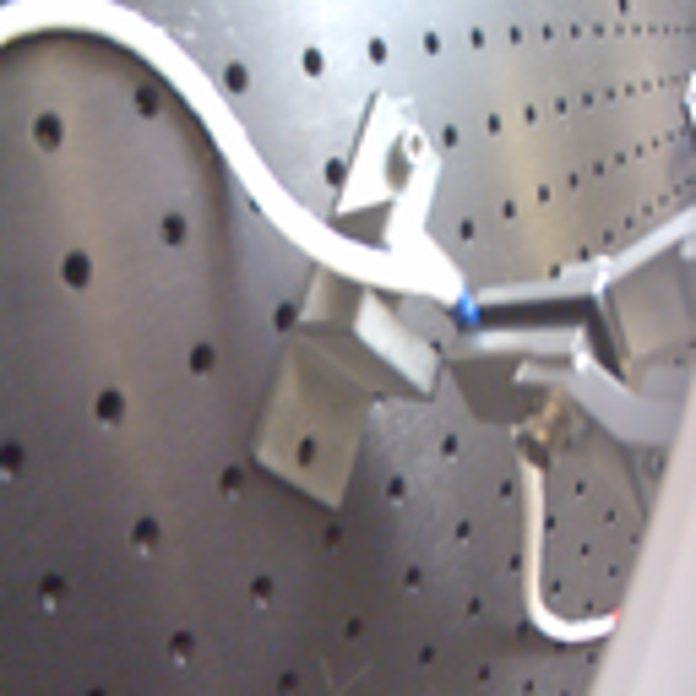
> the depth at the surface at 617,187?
I'd say 25.2 cm.
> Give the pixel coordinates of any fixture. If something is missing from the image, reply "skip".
339,367
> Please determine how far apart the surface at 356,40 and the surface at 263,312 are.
roughly 6.7 cm
